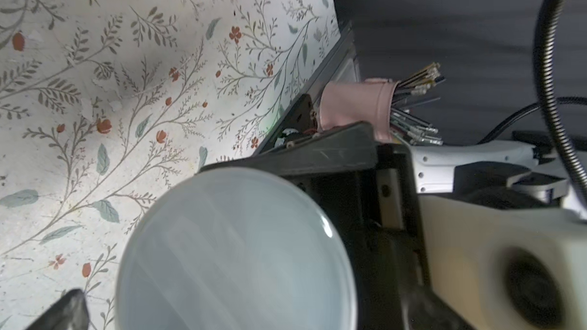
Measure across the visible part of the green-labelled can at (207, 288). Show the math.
True size ~ 7.3 cm
Endpoints: (116, 288), (355, 288)
Size in pixels = 355 - 116 = 239 px
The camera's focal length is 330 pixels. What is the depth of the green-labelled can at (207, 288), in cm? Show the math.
Distance = focal length * true size / size in pixels = 330 * 7.3 / 239 = 10.1 cm
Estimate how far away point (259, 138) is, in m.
0.429
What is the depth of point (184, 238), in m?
0.102
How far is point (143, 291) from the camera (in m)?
0.099
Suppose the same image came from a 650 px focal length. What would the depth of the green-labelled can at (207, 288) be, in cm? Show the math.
Distance = focal length * true size / size in pixels = 650 * 7.3 / 239 = 19.9 cm
